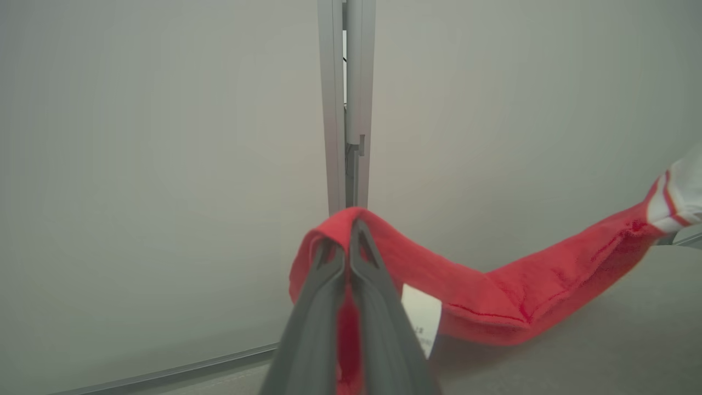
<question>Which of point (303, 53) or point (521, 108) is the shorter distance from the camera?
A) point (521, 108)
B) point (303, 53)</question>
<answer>B</answer>
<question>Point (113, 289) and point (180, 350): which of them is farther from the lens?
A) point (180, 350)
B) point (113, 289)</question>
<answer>A</answer>
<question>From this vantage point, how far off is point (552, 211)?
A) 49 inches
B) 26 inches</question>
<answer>B</answer>
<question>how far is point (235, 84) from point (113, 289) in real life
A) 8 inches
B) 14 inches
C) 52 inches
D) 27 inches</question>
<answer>B</answer>
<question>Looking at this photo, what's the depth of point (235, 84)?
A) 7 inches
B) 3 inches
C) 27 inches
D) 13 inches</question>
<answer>D</answer>
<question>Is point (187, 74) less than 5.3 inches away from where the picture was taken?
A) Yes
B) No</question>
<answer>B</answer>
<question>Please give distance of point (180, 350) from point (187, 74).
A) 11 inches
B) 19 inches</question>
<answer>B</answer>
